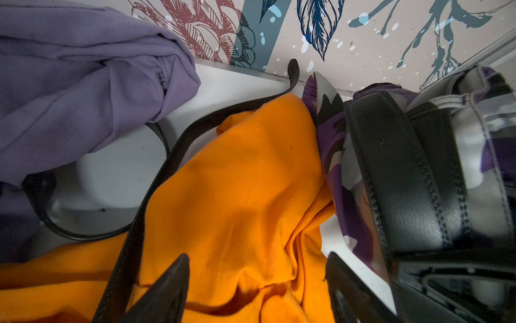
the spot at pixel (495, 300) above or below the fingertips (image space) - below
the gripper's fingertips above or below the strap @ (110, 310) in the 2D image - above
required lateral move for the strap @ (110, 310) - left
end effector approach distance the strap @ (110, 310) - 0.012 m
